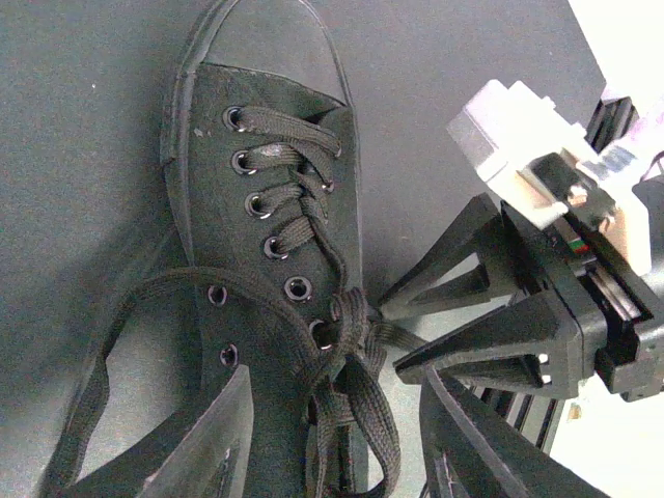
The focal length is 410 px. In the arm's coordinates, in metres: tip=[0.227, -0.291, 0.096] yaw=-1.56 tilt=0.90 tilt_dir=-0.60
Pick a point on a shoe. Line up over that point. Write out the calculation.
Shoe: pixel (259, 156)
Spot straight below the gripper: (270, 384)
Error right in the image ≈ -0.005 m
Error up in the image ≈ 0.076 m
Image right, in the arm's axes = (cos(yaw), sin(yaw)) = (cos(-1.56), sin(-1.56)) = (0.011, -1.000)
Image up, in the arm's axes = (-sin(yaw), cos(yaw)) = (1.000, 0.011)
Move = error right × image right + error up × image up = -0.005 × (0.011, -1.000) + 0.076 × (1.000, 0.011) = (0.076, 0.006) m
New position = tip + move = (0.227, -0.291) + (0.076, 0.006) = (0.303, -0.285) m
Distance to move = √(0.076² + 0.006²) = 0.076 m
Already lined up (within 0.02 m)? 0.076 ≥ 0.02, so no
